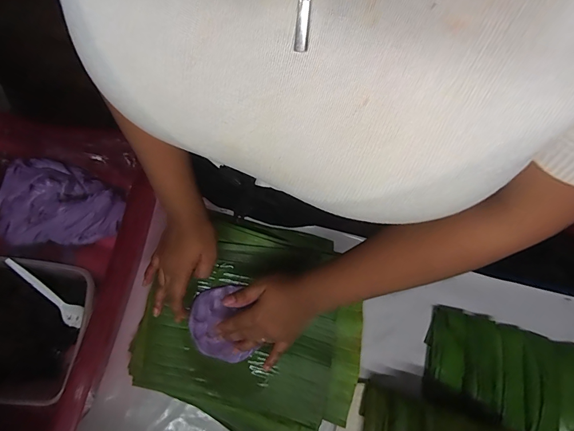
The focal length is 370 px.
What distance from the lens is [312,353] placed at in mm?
504

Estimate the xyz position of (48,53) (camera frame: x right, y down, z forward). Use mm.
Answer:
(-833, -563, 1202)

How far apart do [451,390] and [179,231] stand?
1.360 feet

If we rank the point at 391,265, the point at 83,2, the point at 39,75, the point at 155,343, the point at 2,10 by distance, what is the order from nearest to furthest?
1. the point at 83,2
2. the point at 391,265
3. the point at 155,343
4. the point at 2,10
5. the point at 39,75

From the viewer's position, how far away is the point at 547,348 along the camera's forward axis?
0.541 metres

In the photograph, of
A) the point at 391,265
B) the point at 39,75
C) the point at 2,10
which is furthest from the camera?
the point at 39,75

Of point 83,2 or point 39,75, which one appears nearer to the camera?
point 83,2

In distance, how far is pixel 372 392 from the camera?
49.8cm

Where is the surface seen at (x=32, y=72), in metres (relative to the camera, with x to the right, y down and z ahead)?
(-0.848, -0.476, 1.145)

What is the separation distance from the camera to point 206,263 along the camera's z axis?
45.0cm

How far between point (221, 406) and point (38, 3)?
1.419 meters

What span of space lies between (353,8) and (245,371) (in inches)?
18.54

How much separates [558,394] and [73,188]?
73.2cm

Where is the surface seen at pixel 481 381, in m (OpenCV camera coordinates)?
(0.257, 0.222, 0.519)

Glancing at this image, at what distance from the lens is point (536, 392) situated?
1.691ft

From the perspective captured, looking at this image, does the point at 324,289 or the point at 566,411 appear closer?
the point at 324,289

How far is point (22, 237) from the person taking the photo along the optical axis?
505 millimetres

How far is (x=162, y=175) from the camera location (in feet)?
1.316

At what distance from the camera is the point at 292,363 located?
1.681 ft

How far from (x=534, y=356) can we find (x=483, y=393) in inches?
3.55

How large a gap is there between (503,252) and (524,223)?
31mm

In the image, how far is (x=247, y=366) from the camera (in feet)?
1.669

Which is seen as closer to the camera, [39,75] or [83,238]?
[83,238]
